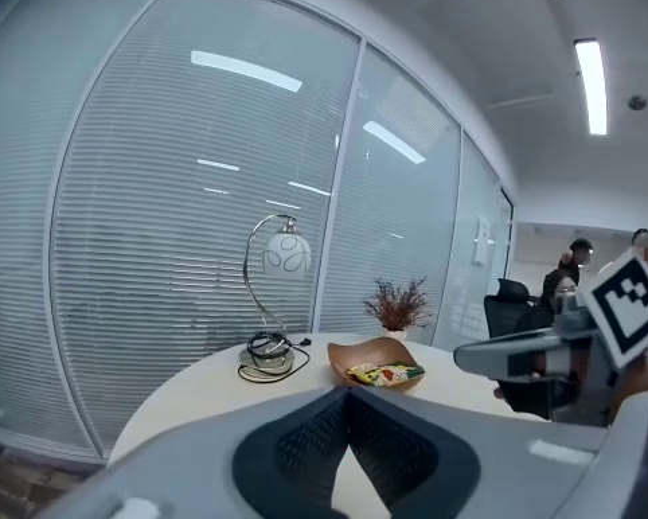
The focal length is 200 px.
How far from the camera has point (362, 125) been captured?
3.084 ft

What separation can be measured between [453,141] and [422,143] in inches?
18.86

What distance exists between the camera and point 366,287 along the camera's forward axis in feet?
3.320

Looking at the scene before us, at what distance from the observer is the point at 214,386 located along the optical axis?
14.21 inches

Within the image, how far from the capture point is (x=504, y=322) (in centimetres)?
106.0

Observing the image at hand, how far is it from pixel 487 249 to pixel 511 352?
237.4 centimetres

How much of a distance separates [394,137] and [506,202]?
2.362 metres

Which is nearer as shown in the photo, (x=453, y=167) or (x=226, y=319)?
(x=226, y=319)

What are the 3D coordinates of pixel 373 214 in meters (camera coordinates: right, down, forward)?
(0.243, -0.230, 1.002)

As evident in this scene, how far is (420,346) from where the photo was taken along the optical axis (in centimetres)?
72.1

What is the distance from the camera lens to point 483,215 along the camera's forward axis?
1.706 meters

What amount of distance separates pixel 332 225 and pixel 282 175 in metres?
0.292

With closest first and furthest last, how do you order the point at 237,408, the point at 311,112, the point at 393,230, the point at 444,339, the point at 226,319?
the point at 237,408, the point at 226,319, the point at 311,112, the point at 393,230, the point at 444,339

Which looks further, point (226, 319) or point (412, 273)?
point (412, 273)

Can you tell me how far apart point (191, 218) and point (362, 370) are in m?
0.722

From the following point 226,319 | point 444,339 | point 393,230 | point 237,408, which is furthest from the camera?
point 444,339

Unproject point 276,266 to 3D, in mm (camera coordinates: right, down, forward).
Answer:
(-114, 16, 481)

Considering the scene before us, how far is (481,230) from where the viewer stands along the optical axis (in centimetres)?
170.7

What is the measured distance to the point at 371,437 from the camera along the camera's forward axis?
0.229ft

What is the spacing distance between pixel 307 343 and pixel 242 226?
0.481m

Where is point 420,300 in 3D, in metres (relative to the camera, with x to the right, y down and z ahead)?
(0.336, 0.138, 0.652)

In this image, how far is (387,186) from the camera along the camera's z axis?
1039 mm
